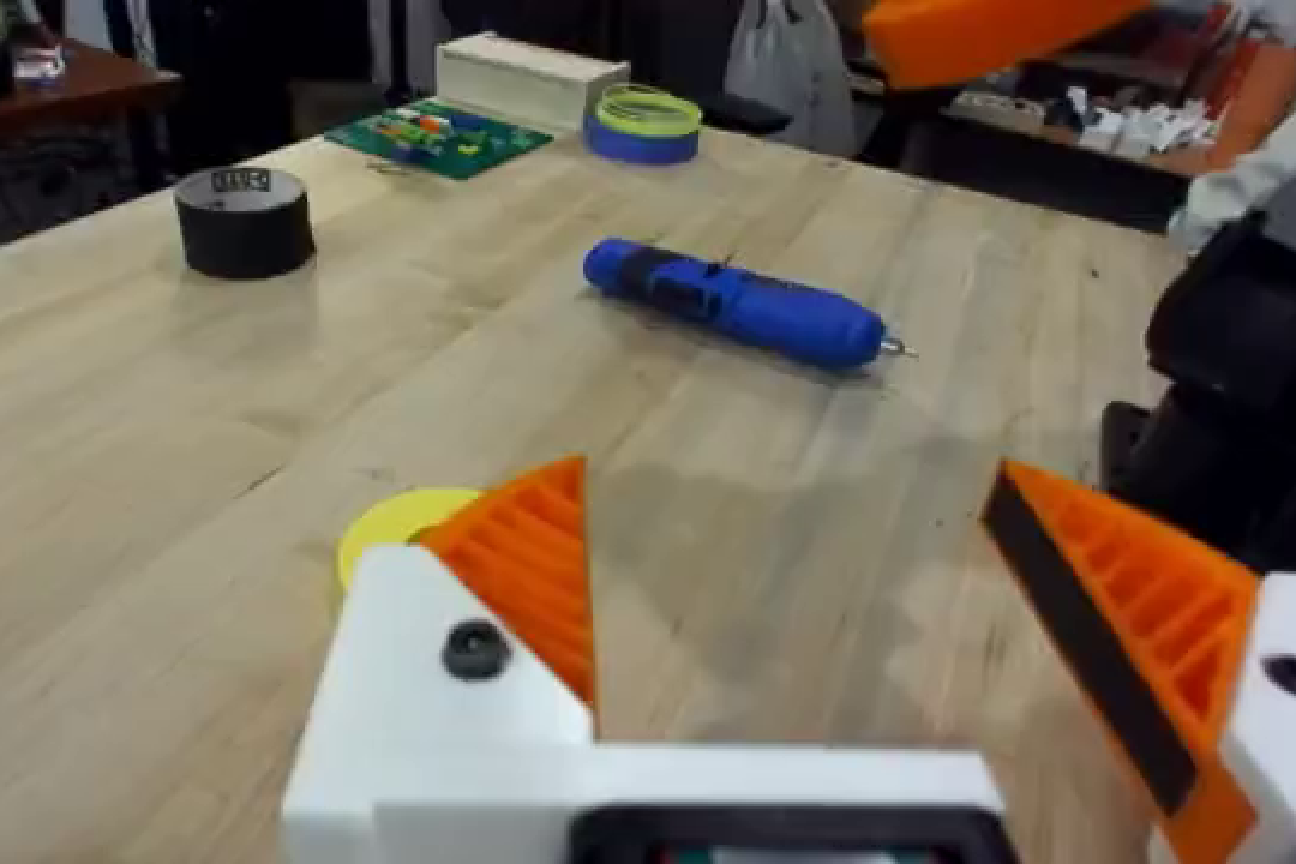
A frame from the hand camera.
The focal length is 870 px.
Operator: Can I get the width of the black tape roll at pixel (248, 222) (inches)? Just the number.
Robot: 3.2
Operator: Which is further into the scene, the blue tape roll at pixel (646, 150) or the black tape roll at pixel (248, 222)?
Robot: blue tape roll
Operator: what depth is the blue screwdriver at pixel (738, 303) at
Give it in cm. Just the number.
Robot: 55.8
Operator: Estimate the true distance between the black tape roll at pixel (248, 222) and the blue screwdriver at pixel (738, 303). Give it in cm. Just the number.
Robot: 31.9
